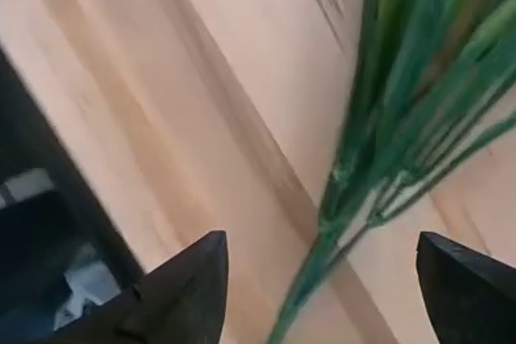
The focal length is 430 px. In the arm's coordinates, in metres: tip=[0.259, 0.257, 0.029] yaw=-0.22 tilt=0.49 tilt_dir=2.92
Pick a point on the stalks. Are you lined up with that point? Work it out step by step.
Stalks: at (388, 146)
Spot straight below the gripper: (372, 197)
Offset right in the image ≈ 0.004 m
Offset up in the image ≈ 0.018 m
Image right, in the arm's axes = (cos(yaw), sin(yaw)) = (cos(-0.22), sin(-0.22)) = (0.976, -0.218)
Image up, in the arm's axes = (-sin(yaw), cos(yaw)) = (0.218, 0.976)
Move = offset right × image right + offset up × image up = 0.004 × (0.976, -0.218) + 0.018 × (0.218, 0.976) = (0.008, 0.017) m
Goal = tip + move = (0.259, 0.257) + (0.008, 0.017) = (0.267, 0.274) m
Length of the move = √(0.008² + 0.017²) = 0.019 m
Lined up (within 0.02 m)? 0.019 < 0.02, so yes
